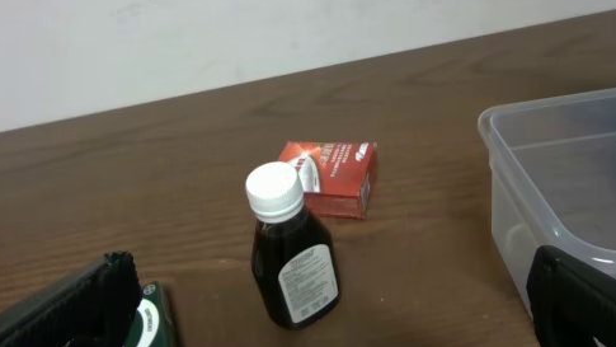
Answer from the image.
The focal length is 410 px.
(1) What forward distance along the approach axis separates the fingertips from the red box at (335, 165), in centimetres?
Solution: 23 cm
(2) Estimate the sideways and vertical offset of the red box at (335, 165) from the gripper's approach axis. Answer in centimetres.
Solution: 1 cm right, then 11 cm down
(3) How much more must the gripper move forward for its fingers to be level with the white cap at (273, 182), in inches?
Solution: 4 in
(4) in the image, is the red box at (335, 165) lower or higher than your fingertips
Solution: higher
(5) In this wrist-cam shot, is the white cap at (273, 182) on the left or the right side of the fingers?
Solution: left
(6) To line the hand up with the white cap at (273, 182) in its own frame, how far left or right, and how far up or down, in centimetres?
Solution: 3 cm left, then 5 cm down
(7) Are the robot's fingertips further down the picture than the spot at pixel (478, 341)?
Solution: no
